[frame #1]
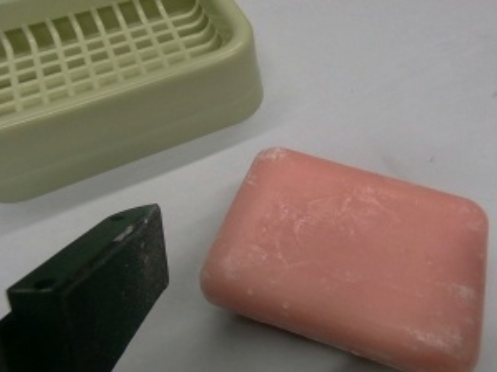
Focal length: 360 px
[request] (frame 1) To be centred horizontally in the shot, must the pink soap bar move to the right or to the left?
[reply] left
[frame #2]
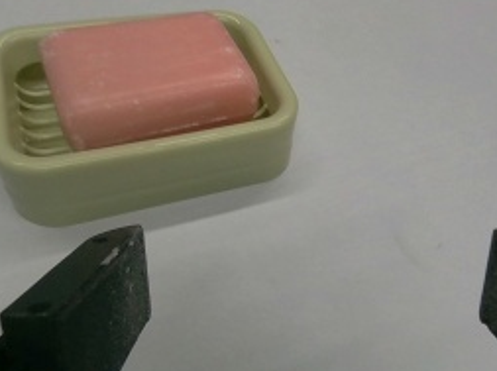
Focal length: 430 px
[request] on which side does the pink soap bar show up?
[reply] left
